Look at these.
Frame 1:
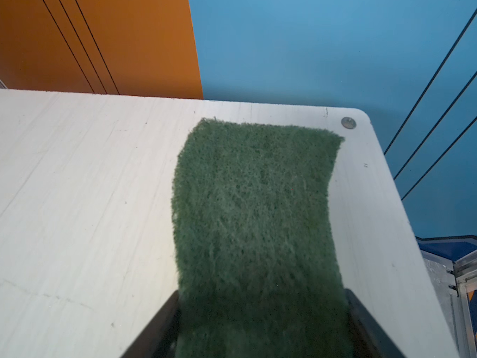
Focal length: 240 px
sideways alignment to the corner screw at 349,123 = 3 in right
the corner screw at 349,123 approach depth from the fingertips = 5 in
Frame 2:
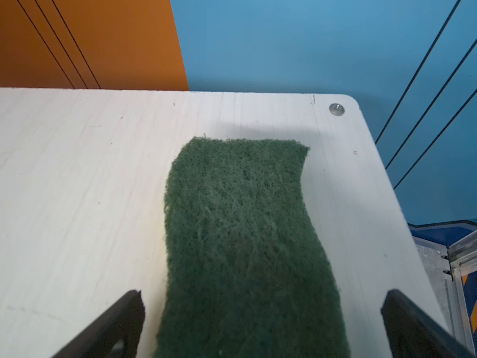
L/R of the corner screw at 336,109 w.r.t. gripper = right
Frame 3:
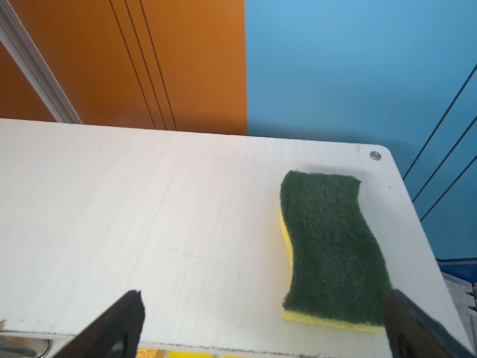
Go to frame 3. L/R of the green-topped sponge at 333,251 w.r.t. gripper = right
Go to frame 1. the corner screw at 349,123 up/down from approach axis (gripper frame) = 1 in up
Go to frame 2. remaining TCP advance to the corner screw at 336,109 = 5 in
